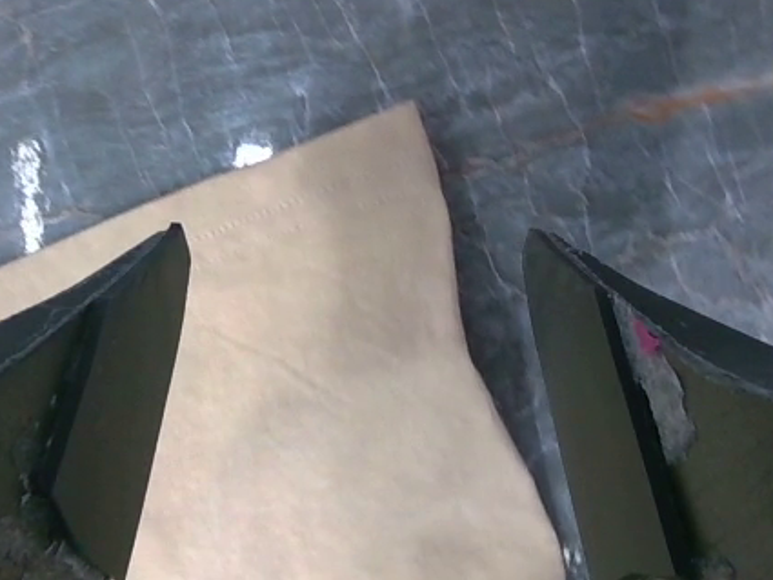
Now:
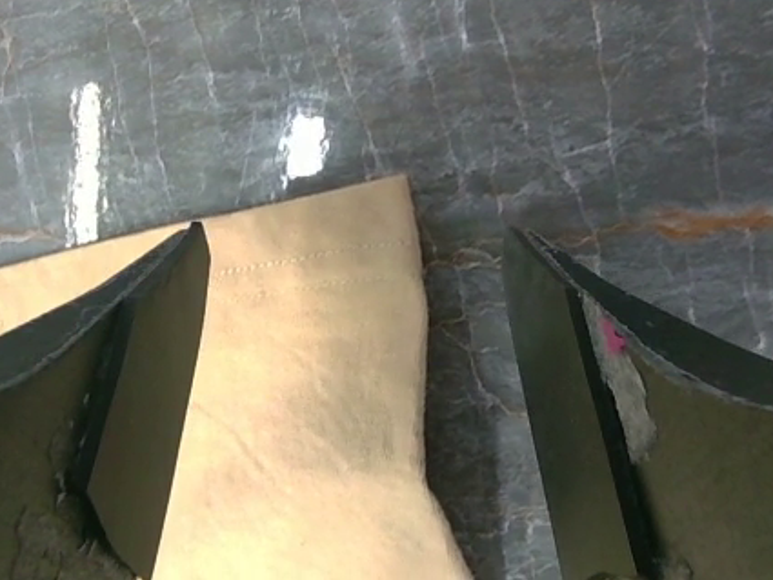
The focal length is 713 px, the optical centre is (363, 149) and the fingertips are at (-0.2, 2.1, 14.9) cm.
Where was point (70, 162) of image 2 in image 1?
[98, 140]
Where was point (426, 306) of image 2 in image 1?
[447, 210]
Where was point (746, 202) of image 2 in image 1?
[700, 83]
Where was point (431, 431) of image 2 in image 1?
[466, 318]
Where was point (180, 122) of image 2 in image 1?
[203, 87]
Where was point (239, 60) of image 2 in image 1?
[252, 23]
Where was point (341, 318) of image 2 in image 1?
[371, 237]
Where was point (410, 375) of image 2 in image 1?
[442, 270]
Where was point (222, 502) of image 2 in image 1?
[281, 424]
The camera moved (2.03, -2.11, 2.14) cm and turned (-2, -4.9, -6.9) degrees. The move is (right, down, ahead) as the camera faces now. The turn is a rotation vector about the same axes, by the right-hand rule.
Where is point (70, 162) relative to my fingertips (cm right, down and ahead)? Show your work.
Match in image 1: (98, 140)
Lens distortion: small
Without the rotation = (98, 140) rotated by (2, 4.9, 6.9) degrees = (169, 88)
Parallax in x = 169 - 70 = 99 px
Pixels from centre = 169 - 363 = -194 px
Depth = (focal length · move right - pixels from centre · move ahead) / parallax = (713 · 2.03 - (-194) · 2.14) / 99 = (1447.39 - (-415.16)) / 99 = 1862.55 / 99 = 18.8 cm
Right of the camera = (x - centre x) · depth / focal length = (70 - 363) · 18.8 / 713 = -7.7 cm
Down from the camera = (y - centre y) · depth / focal length = (162 - 149) · 18.8 / 713 = 0.3 cm
From the fingertips = (right, down, depth) - fingertips = (-7.7, 0.3, 18.8) - (-0.2, 2.1, 14.9) = (-7.5, -1.8, 3.9) cm
Between the fingers? no
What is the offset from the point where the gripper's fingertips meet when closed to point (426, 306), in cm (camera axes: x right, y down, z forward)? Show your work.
Match in image 1: (447, 210)
Lens distortion: small
Without the rotation = (447, 210) rotated by (2, 4.9, 6.9) degrees = (503, 199)
Parallax in y = 199 - 306 = -107 px
Pixels from centre = 199 - 149 = 50 px
Depth = (focal length · move down - pixels from centre · move ahead) / parallax = (713 · (-2.11) - 50 · 2.14) / (-107) = (-1504.43 - 107) / (-107) = -1611.43 / (-107) = 15.1 cm
Right of the camera = (x - centre x) · depth / focal length = (426 - 363) · 15.1 / 713 = 1.3 cm
Down from the camera = (y - centre y) · depth / focal length = (306 - 149) · 15.1 / 713 = 3.3 cm
From the fingertips = (right, down, depth) - fingertips = (1.3, 3.3, 15.1) - (-0.2, 2.1, 14.9) = (1.5, 1.2, 0.2) cm
Between the fingers? yes
